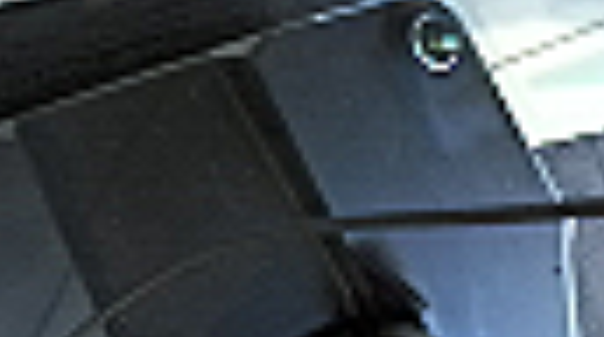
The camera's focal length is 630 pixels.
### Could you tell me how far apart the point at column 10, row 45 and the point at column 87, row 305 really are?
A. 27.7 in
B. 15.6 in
B.

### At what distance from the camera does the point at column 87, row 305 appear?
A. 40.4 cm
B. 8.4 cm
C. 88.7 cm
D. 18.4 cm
A.

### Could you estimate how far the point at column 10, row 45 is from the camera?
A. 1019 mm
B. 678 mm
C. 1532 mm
B.

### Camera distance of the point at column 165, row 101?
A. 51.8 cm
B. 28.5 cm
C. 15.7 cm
A.

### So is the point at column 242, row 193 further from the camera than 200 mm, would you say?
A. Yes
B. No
A.

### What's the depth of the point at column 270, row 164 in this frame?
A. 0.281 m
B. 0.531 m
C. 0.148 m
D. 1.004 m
B.

